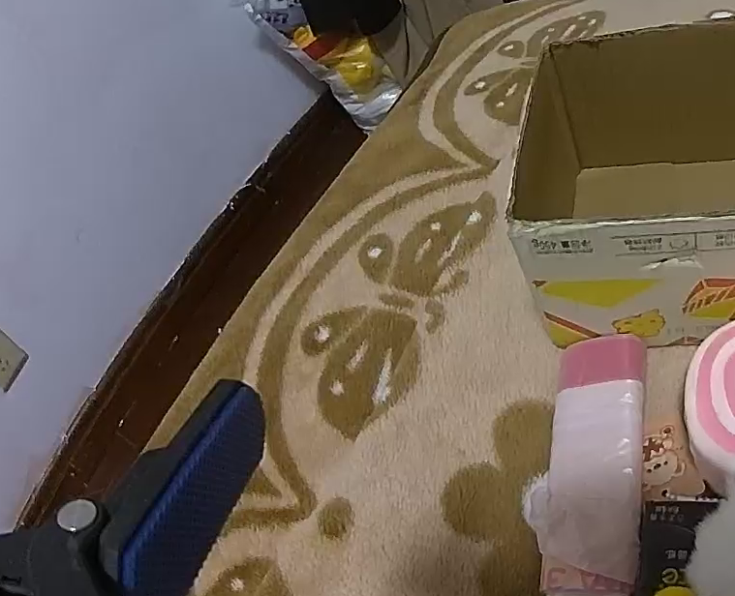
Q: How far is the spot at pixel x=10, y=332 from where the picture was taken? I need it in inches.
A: Approximately 38.5 in.
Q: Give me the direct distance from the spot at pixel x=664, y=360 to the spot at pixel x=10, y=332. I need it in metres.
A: 1.082 m
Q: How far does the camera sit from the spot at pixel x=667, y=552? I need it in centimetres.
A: 21.6 cm.
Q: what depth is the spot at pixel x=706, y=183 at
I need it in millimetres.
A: Close to 336 mm.
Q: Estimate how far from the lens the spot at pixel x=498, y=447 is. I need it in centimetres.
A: It's about 30.9 cm away.
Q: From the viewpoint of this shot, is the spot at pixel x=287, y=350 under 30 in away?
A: yes
